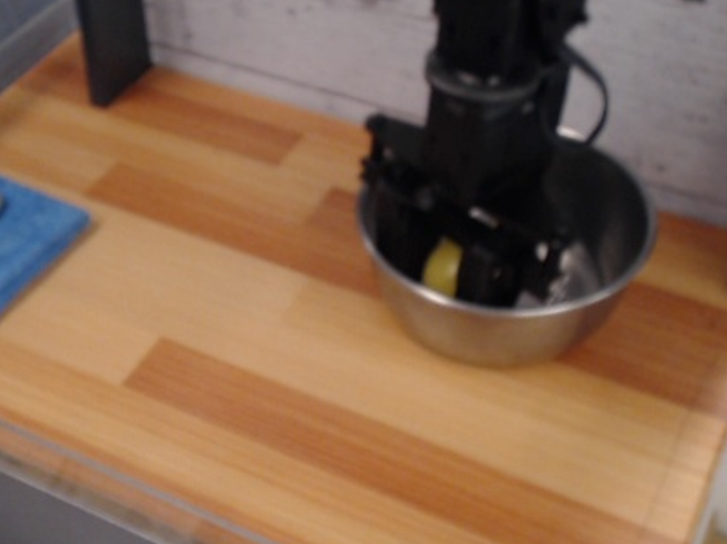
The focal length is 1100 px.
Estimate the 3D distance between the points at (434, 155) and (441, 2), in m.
0.060
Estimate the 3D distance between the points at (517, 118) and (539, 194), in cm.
3.1
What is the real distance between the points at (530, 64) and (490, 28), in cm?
3.0
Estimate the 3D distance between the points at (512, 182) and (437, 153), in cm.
3.1
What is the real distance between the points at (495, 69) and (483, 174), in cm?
4.3
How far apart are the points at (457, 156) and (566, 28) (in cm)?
5.8
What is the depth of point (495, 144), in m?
0.394
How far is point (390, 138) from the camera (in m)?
0.432
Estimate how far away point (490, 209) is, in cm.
39.9
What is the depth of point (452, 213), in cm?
42.7
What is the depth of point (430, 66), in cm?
38.5
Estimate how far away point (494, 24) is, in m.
0.362
